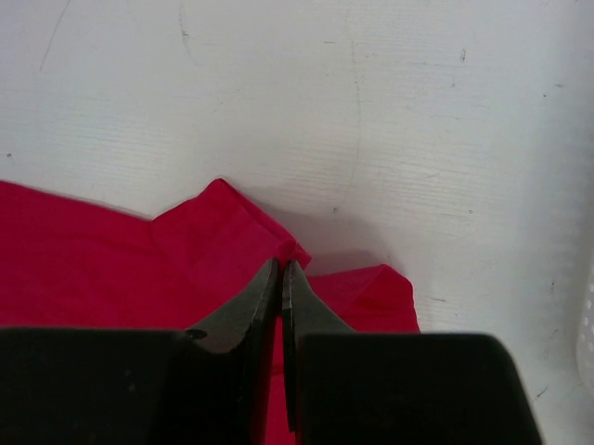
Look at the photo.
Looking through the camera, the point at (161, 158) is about 273 mm away.
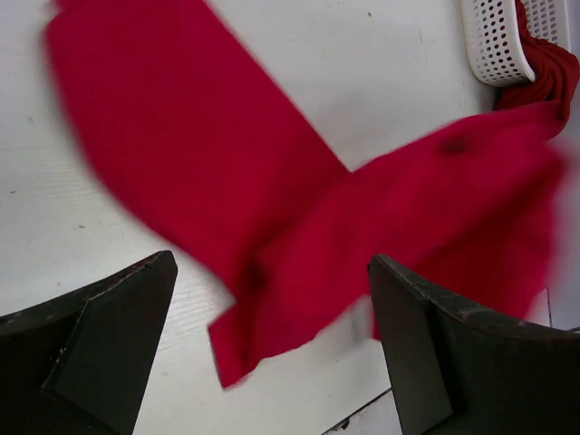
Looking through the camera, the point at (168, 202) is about 297 mm away.
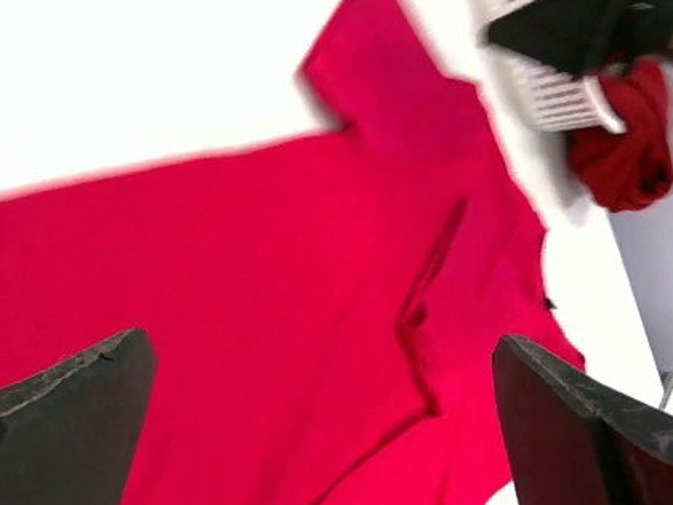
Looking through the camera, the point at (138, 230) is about 332 mm away.
